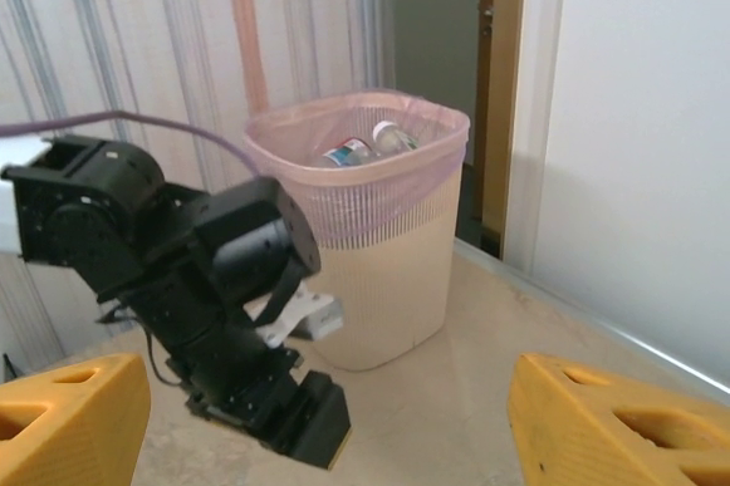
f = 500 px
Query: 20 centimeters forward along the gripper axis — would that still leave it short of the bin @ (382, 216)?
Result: yep
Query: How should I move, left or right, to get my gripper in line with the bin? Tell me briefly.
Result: From what I can see, right.
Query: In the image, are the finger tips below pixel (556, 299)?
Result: Yep.
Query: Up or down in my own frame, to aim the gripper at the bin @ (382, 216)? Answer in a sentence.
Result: Move the gripper down.
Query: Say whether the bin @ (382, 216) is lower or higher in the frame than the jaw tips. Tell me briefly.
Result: In the frame, the bin @ (382, 216) appears higher than the jaw tips.
